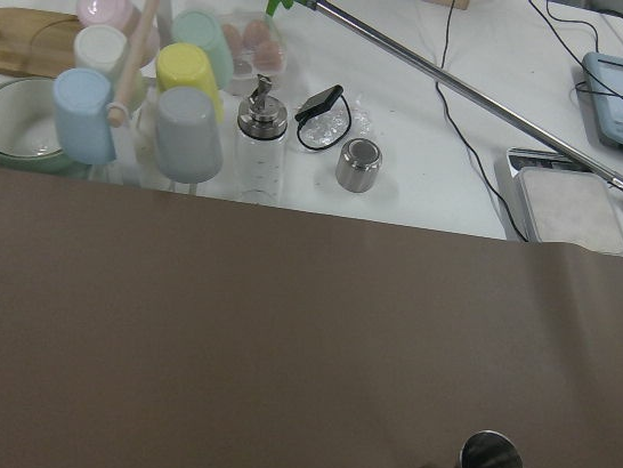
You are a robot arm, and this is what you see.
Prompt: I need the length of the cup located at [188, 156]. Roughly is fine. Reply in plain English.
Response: Approximately 10 cm.

